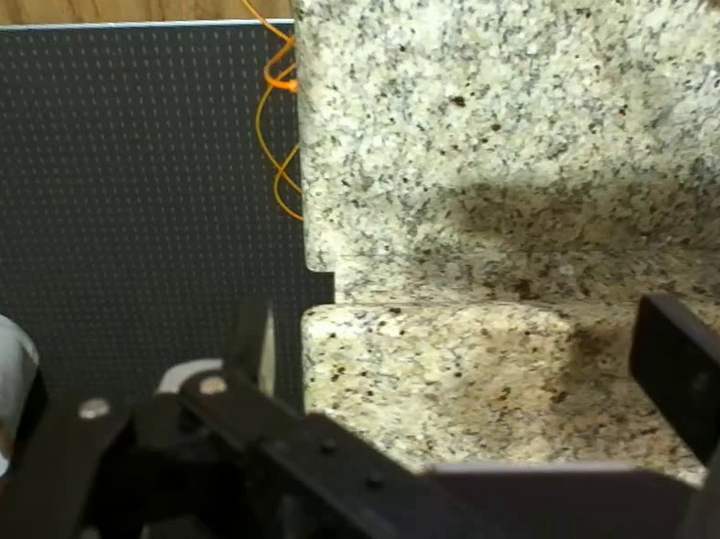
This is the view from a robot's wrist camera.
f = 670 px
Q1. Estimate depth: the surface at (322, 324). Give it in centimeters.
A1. 55.3

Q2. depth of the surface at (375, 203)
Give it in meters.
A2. 0.614

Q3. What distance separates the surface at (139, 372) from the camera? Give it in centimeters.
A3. 185.8

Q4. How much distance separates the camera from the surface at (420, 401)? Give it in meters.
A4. 0.603

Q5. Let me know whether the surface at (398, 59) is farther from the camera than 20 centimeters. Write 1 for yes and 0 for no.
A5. 1

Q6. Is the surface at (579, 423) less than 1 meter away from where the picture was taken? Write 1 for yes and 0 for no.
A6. 1

